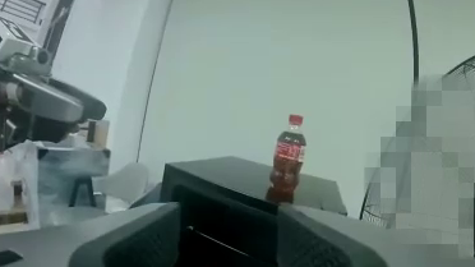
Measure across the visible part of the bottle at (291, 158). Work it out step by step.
Physical span ≈ 6.1 cm
Edge pixels: (273, 155), (303, 161)
Apparent span = √((303 - 273)² + (161 - 155)²) = 31 px
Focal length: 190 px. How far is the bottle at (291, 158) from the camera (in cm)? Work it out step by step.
Depth = focal length · physical span / apparent span = 190 · 6.1 / 31 = 37.4 cm
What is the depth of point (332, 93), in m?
0.891
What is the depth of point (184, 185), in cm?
38.8
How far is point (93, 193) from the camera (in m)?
1.096
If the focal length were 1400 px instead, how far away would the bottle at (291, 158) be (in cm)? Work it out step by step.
Depth = focal length · physical span / apparent span = 1400 · 6.1 / 31 = 275.5 cm
